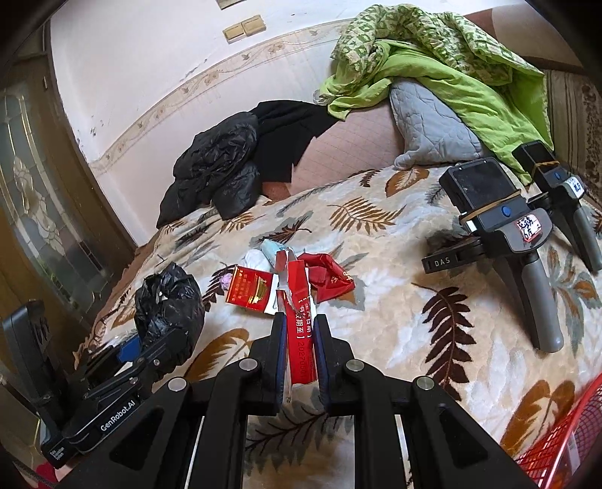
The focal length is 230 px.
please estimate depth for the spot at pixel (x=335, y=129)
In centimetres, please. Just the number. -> 61.9
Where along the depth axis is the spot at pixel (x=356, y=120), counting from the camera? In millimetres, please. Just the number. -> 603
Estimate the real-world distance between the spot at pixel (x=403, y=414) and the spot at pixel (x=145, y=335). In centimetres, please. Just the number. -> 20.4
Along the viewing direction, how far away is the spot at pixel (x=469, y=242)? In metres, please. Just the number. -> 0.181
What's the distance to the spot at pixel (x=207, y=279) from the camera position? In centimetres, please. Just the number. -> 44.6
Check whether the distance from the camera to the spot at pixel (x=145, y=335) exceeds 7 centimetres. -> yes
